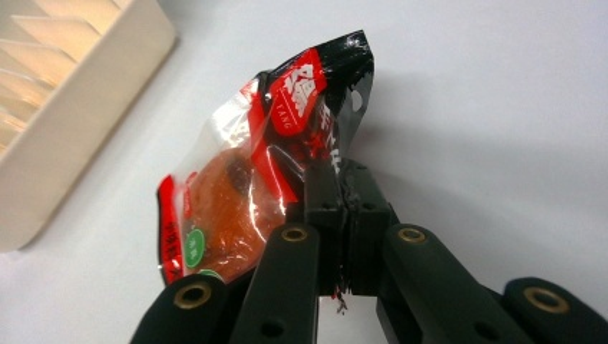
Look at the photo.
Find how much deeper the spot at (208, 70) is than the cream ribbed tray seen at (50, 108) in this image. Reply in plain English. 1.7 in, approximately.
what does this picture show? A black gripper is holding a shiny, partly clear packet with red and black printing over a white surface.
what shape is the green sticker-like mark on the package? It's round.
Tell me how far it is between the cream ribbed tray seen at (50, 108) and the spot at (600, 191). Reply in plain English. Straight line: 11.4 in.
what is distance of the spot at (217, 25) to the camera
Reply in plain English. 10.5 in, roughly.
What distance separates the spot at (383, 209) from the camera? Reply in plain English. The depth is 3.0 in.
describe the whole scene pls A black two-jaw gripper with brass-coloured joints reaches in from the bottom and pinches a red, black and clear plastic packet with something orange-brown inside. The packet is over a plain white surface. Part of a cream tray with thin dividers shows in the top left corner.
